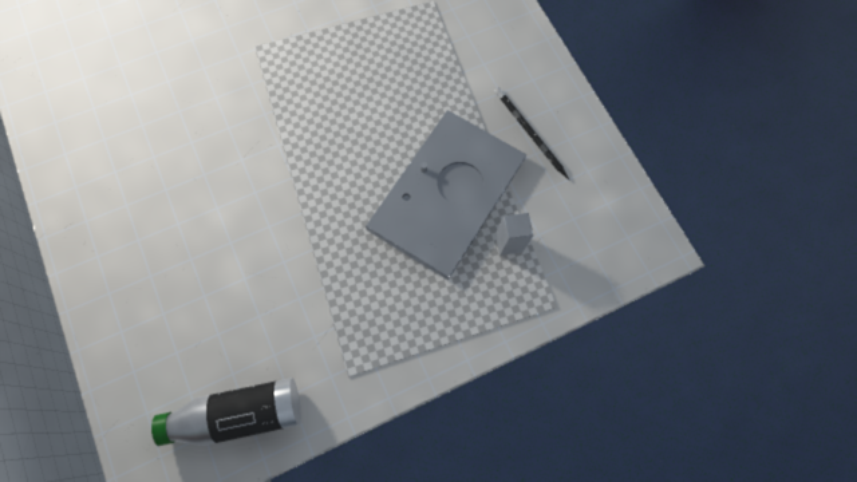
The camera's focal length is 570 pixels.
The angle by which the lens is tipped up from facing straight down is 18°.
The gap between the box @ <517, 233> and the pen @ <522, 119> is 4 inches.
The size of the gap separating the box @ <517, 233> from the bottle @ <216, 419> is 10 inches.
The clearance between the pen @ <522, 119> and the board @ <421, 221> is 1 inch.
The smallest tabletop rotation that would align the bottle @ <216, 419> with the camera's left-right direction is 12°.
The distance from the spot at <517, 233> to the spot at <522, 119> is 7 inches.
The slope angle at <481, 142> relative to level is 0°.
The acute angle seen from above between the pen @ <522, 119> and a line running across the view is 56°.
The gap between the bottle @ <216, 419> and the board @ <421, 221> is 7 inches.
